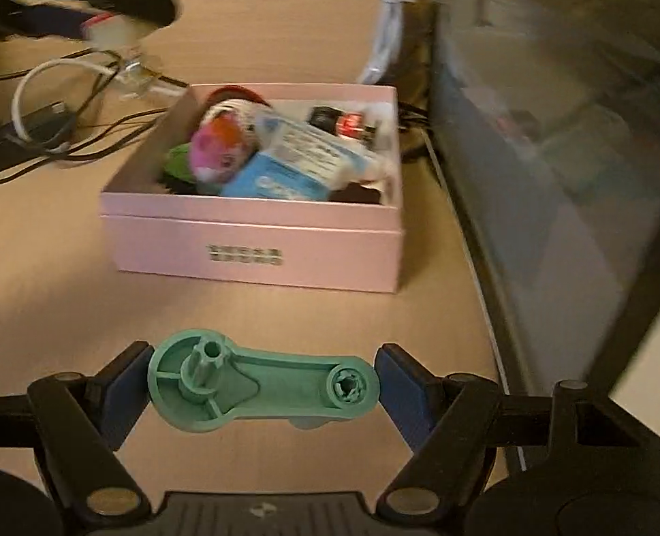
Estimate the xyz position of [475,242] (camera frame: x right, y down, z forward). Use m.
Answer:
(0.095, -0.016, 0.328)

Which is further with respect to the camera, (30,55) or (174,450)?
(30,55)

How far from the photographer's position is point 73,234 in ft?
1.30

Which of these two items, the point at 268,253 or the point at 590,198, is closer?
the point at 590,198

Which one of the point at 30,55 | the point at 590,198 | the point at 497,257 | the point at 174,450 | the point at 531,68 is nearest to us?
the point at 590,198

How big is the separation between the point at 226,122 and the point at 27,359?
0.704 ft

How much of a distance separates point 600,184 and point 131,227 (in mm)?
286

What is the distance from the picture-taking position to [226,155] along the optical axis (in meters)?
0.35

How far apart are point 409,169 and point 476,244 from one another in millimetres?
161

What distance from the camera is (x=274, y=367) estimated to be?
0.429 feet

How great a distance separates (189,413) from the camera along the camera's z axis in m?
0.12

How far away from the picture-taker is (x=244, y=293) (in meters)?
0.35

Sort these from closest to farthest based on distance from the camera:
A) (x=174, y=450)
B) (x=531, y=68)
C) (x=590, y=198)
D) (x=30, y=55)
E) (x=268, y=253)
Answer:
(x=590, y=198), (x=531, y=68), (x=174, y=450), (x=268, y=253), (x=30, y=55)

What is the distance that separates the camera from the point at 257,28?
48.6cm

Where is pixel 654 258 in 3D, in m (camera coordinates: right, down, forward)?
(0.097, -0.001, 0.132)

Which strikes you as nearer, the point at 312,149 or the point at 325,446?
the point at 325,446

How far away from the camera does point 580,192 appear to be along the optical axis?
189 millimetres

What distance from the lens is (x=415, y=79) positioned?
1.646 feet

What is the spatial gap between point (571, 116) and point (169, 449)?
0.835ft

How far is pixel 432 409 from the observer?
102 millimetres

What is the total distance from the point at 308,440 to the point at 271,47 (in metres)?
0.40

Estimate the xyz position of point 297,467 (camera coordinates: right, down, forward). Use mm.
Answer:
(-15, 103, 252)

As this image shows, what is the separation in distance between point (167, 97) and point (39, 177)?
0.551 feet
